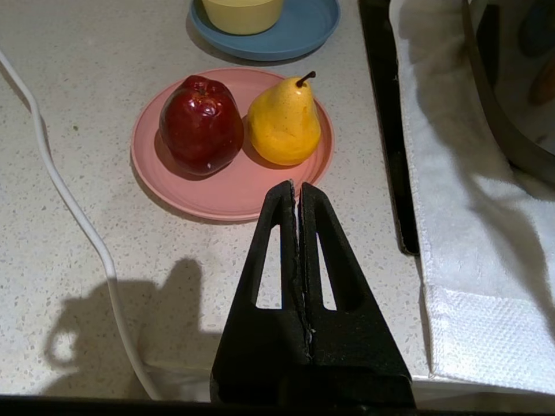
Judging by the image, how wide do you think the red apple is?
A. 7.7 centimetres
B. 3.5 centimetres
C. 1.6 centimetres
A
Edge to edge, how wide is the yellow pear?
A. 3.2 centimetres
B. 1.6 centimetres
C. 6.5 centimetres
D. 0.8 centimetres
C
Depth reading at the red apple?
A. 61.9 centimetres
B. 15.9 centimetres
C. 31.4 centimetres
C
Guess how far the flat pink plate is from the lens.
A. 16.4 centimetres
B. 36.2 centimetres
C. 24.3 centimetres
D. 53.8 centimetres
B
